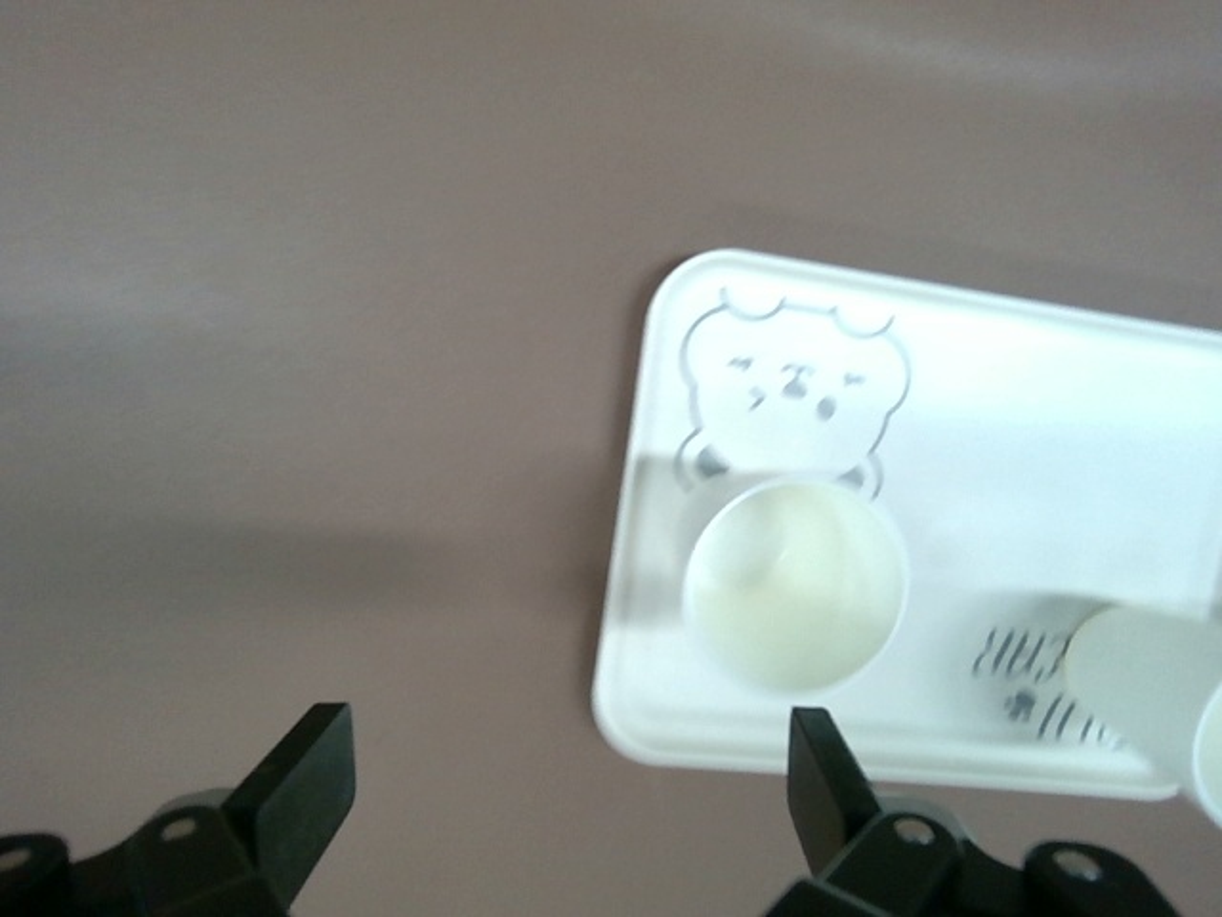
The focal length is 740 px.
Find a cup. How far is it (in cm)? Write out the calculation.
Location: (795, 574)
Opposite edges: (694, 543), (896, 624)
Apparent size = √((896 - 694)² + (624 - 543)²) = 218 px
Real size ≈ 9.1 cm
Depth = focal length × real size / apparent size = 740 × 9.1 / 218 = 30.9 cm
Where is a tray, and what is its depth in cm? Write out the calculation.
Location: (1037, 440)
Opposite edges: (885, 780), (956, 288)
Apparent size = √((956 - 885)² + (780 - 288)²) = 497 px
Real size ≈ 22.5 cm
Depth = focal length × real size / apparent size = 740 × 22.5 / 497 = 33.5 cm
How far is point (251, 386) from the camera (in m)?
0.296
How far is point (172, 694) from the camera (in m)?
0.308
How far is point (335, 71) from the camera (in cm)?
28.6
